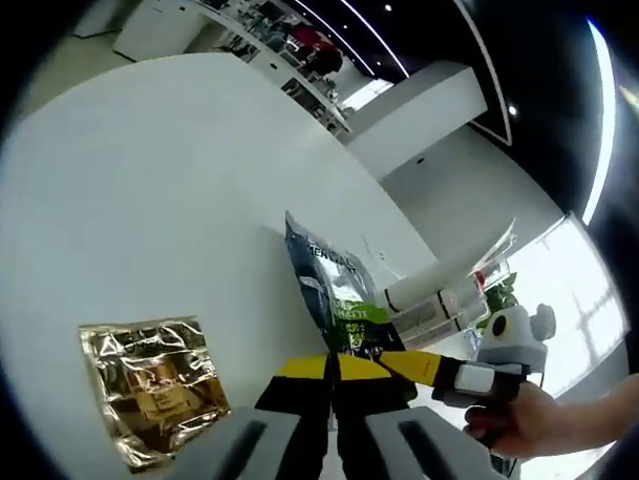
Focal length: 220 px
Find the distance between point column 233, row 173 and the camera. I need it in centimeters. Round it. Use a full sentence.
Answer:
The camera sees point column 233, row 173 at a depth of 19 cm.
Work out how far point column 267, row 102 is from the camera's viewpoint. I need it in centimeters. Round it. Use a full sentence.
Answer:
From the viewpoint of this photo, point column 267, row 102 is 40 cm away.
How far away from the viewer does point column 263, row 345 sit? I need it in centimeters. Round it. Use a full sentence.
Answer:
Seen from the camera, point column 263, row 345 lies at a depth of 12 cm.
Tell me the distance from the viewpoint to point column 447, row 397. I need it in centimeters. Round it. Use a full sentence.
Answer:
Point column 447, row 397 sits 12 cm from the camera.
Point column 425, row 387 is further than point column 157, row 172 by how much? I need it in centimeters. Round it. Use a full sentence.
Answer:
The additional distance from the camera to point column 425, row 387, beyond point column 157, row 172, is 12 cm.
